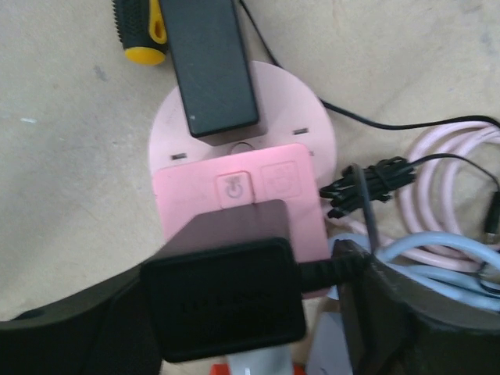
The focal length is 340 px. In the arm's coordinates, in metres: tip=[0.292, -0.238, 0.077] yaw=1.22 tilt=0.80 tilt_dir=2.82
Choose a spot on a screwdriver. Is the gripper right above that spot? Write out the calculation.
Screwdriver: at (139, 19)
Where the gripper would land: (263, 245)
Error right in the image ≈ -0.066 m
Error up in the image ≈ 0.110 m
Image right, in the arm's axes = (cos(yaw), sin(yaw)) = (cos(1.22), sin(1.22)) = (0.344, 0.939)
Image up, in the arm's axes = (-sin(yaw), cos(yaw)) = (-0.939, 0.344)
Move = error right × image right + error up × image up = -0.066 × (0.344, 0.939) + 0.110 × (-0.939, 0.344) = (-0.126, -0.024) m
Goal = tip + move = (0.292, -0.238) + (-0.126, -0.024) = (0.166, -0.262) m
Length of the move = √((-0.126)² + (-0.024)²) = 0.128 m
Lined up (within 0.02 m)? 0.128 ≥ 0.02, so no
